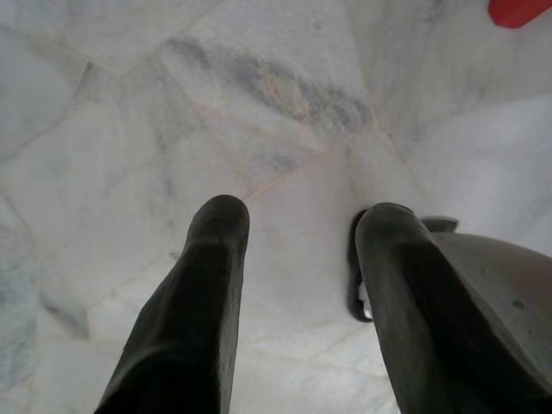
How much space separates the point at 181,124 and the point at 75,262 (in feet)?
1.082

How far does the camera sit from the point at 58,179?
0.653 meters

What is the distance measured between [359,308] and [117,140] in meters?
0.542

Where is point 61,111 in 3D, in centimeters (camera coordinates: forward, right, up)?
(64.7, -40.2, 17.8)

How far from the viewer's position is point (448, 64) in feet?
2.019

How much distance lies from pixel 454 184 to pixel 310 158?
26.2 cm

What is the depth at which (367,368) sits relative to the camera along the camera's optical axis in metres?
0.644

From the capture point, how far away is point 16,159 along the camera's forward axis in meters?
0.654

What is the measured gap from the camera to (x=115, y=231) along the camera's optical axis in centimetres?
65.4

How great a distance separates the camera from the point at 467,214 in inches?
24.60

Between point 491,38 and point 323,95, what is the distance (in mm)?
313

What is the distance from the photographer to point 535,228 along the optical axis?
2.050 feet

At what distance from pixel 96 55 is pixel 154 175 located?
246 millimetres

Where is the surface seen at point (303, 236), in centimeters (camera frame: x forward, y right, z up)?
(63.5, 4.6, -5.3)

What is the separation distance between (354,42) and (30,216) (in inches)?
26.79

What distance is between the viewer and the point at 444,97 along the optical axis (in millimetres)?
618

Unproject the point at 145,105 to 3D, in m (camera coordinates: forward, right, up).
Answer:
(0.639, -0.243, 0.187)

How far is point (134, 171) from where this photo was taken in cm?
64.6
